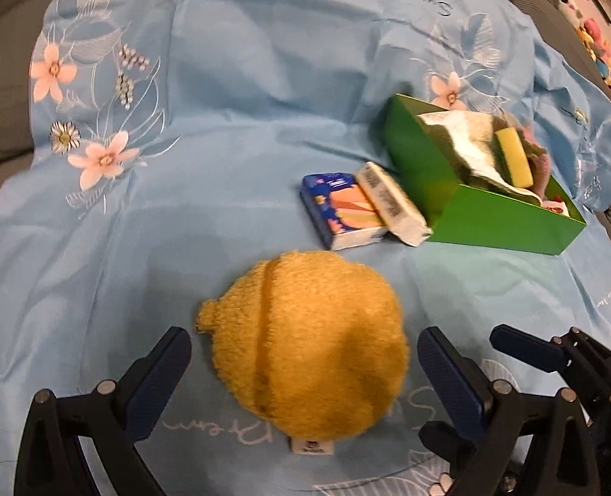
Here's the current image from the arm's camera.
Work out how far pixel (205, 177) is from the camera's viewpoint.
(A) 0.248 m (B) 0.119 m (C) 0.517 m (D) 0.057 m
A
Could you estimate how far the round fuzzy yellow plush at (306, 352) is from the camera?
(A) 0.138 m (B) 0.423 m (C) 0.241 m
A
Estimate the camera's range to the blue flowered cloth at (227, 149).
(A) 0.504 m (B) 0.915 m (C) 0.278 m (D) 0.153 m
C
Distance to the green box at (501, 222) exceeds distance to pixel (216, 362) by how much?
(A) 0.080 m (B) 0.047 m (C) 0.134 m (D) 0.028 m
A
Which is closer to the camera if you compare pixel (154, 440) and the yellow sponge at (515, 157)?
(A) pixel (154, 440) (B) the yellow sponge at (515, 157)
A
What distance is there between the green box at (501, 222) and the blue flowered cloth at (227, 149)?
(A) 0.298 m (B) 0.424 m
A
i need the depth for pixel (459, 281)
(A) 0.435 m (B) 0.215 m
B
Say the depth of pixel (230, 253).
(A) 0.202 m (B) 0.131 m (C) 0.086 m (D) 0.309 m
A
